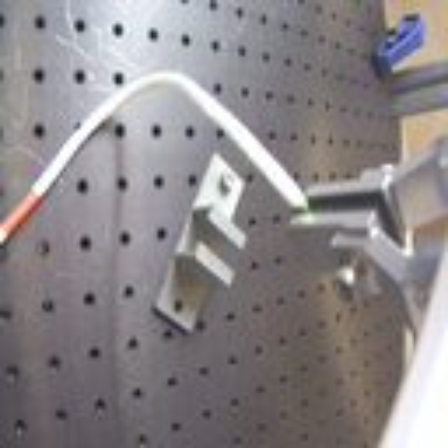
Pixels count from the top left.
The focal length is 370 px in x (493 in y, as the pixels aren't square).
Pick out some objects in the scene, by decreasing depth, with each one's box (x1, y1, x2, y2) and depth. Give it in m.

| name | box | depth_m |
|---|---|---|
| blue clamp | [374, 14, 424, 77] | 0.375 |
| metal bracket | [154, 154, 245, 332] | 0.217 |

